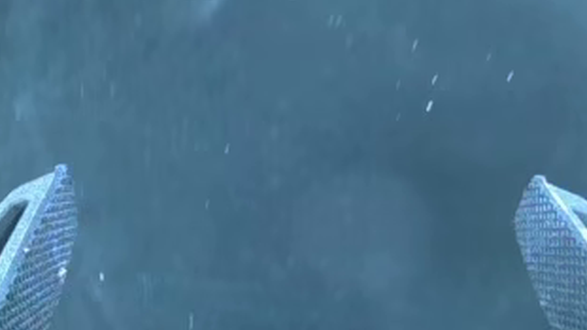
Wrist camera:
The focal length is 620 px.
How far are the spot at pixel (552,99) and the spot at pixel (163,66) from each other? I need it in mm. 220 mm
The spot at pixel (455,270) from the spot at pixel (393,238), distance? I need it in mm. 38 mm
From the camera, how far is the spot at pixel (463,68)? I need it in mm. 361 mm
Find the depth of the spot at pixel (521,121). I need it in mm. 359 mm
